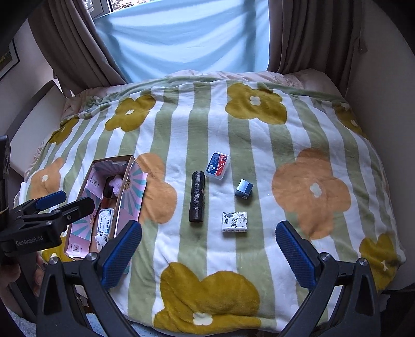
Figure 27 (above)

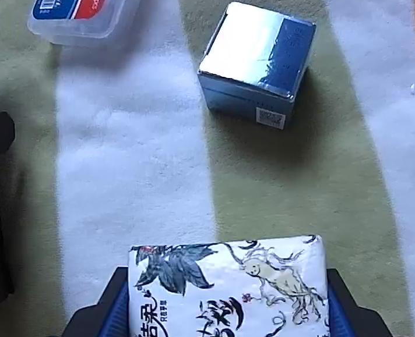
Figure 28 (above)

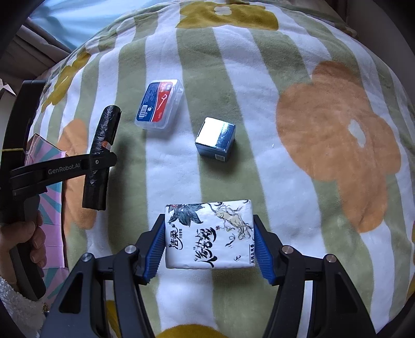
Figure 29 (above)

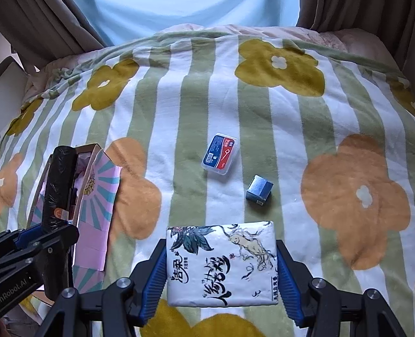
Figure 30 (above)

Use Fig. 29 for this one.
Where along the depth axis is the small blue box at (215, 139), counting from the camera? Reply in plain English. 17.2cm or so.
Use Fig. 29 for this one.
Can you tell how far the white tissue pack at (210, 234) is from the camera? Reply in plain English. That's 10.0cm.
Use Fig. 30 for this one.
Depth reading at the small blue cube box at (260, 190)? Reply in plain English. That's 33.7cm.
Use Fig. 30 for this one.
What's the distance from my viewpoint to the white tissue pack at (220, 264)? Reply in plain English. 9.4cm.
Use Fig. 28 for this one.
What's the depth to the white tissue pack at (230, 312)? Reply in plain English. Looks like 9.8cm.
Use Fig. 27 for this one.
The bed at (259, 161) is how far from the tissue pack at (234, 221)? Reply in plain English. 20.5cm
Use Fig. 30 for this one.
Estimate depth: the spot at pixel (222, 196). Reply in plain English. The spot at pixel (222, 196) sits about 37.0cm away.
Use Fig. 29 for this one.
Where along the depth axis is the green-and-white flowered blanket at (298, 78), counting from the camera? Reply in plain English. Looks like 18.8cm.
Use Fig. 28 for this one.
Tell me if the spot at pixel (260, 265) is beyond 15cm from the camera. No.
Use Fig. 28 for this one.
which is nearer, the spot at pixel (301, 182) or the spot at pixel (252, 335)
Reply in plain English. The spot at pixel (252, 335), it seems.
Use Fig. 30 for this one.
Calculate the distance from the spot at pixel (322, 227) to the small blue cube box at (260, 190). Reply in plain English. Looks like 13.8cm.
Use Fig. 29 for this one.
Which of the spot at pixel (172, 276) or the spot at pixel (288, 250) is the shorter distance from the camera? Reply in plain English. The spot at pixel (288, 250) is closer to the camera.
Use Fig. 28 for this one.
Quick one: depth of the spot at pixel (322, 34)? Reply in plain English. The spot at pixel (322, 34) sits about 15.5cm away.
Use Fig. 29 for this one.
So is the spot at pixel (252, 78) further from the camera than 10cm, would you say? Yes.
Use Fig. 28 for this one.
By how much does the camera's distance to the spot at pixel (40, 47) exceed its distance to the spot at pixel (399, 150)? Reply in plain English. About 4.2cm further away.
